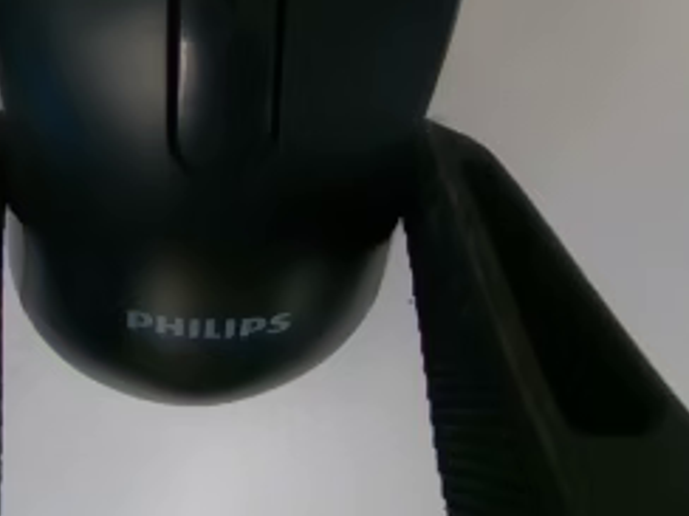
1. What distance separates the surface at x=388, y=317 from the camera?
21.4 centimeters
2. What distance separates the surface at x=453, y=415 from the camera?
10.8 centimeters
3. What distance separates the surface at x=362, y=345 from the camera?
21.7 centimeters
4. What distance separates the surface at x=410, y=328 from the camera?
21.7 centimeters
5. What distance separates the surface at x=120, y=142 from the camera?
9.9 centimeters
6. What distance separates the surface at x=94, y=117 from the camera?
9.7 centimeters
